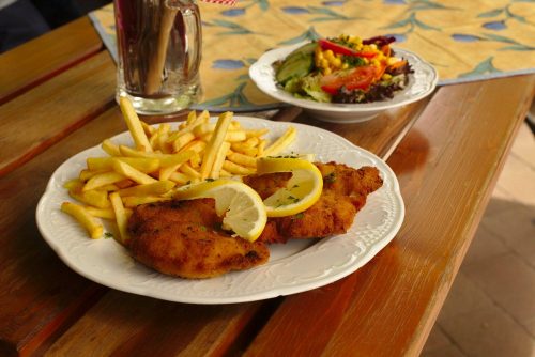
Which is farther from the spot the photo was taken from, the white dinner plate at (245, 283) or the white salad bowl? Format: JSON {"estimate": "white salad bowl"}
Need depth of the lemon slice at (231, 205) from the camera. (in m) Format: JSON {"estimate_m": 0.849}
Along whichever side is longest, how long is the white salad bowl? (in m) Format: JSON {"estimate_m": 0.183}
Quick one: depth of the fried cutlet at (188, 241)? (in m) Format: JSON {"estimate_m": 0.814}
